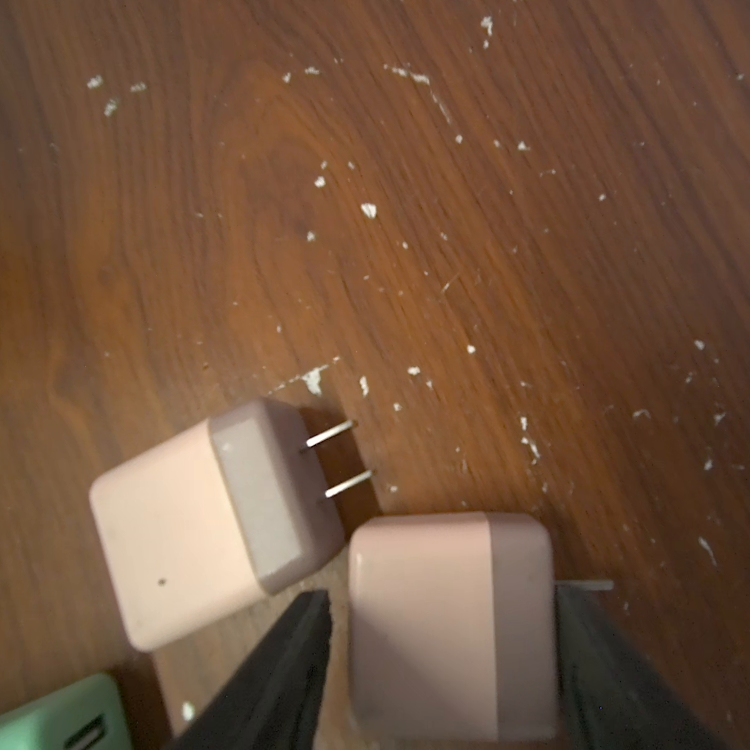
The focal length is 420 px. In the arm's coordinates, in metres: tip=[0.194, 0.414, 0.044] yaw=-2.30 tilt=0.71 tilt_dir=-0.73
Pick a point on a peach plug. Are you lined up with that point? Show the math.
Peach plug: at (453, 649)
Going straight down, the gripper lands at: (439, 620)
Gap right in the image ≈ 0.003 m
Gap up in the image ≈ -0.004 m
Image right, in the arm's axes = (cos(yaw), sin(yaw)) = (cos(-2.30), sin(-2.30)) = (-0.666, -0.746)
Image up, in the arm's axes = (-sin(yaw), cos(yaw)) = (0.746, -0.666)
Move = gap right × image right + gap up × image up = 0.003 × (-0.666, -0.746) + (-0.004) × (0.746, -0.666) = (-0.005, 0.000) m
Goal = tip + move = (0.194, 0.414) + (-0.005, 0.000) = (0.189, 0.414) m
Distance to move = √((-0.005)² + 0.000²) = 0.005 m
Lined up (within 0.02 m)? 0.005 < 0.02, so yes
